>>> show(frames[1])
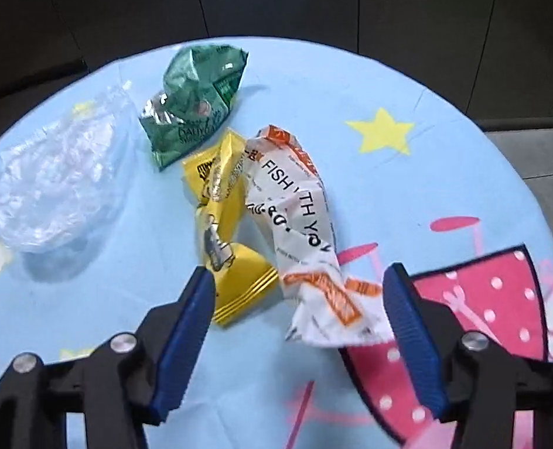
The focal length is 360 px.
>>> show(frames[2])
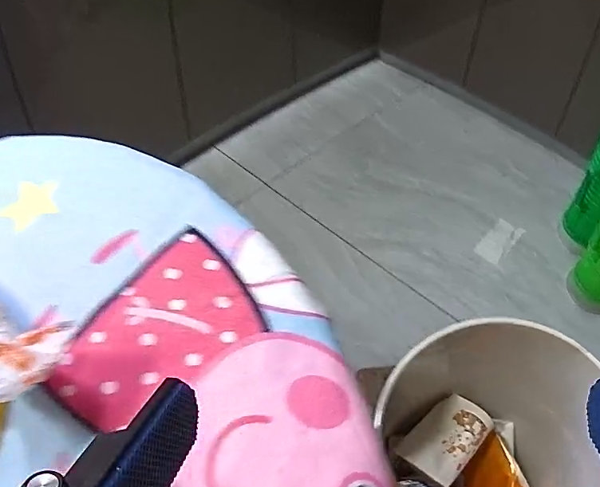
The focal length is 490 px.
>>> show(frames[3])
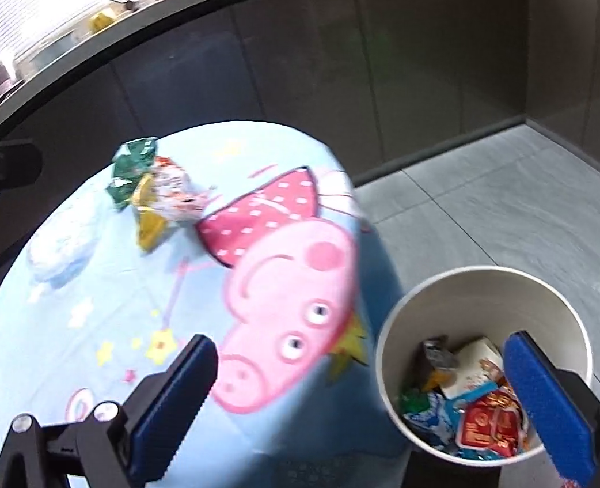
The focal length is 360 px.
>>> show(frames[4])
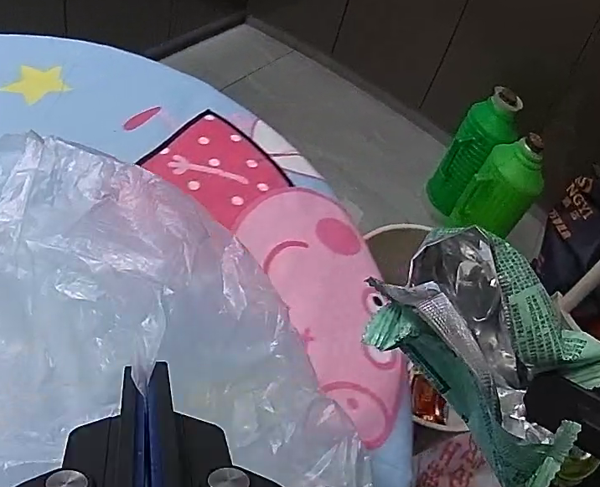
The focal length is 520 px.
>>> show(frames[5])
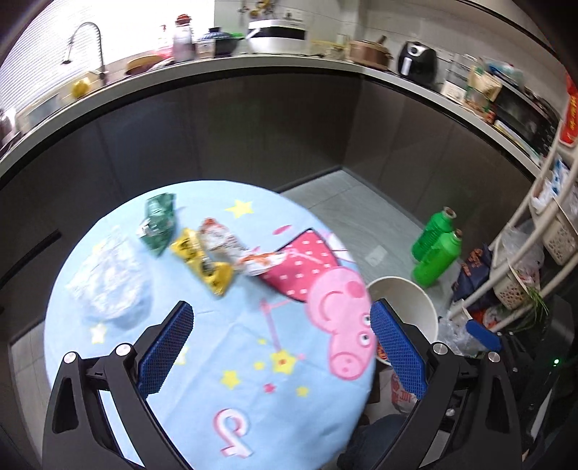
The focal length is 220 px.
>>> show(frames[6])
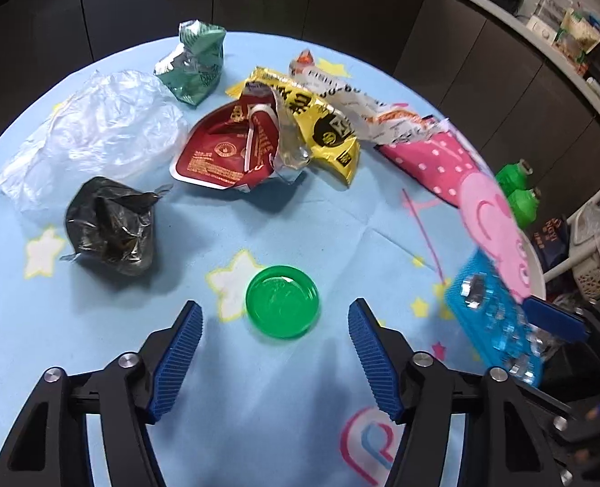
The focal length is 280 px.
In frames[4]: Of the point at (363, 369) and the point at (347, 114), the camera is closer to the point at (363, 369).
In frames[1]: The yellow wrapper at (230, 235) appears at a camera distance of 192 mm.
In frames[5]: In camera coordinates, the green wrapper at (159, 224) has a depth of 300 mm.
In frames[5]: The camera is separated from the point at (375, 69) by 978 mm.
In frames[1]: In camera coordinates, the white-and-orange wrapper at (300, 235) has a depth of 168 mm.
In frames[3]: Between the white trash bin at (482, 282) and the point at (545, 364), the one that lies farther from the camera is the white trash bin at (482, 282).
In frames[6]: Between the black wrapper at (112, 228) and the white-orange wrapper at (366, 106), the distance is 178 mm.
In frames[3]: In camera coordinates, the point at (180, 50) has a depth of 783 mm.
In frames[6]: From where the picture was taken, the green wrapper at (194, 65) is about 187 mm away.
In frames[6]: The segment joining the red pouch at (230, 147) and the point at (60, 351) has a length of 169 mm.
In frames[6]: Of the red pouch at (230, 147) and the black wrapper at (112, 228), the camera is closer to the black wrapper.
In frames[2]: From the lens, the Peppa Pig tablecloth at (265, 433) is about 208 mm away.
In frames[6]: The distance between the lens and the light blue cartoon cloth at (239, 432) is 109 mm.
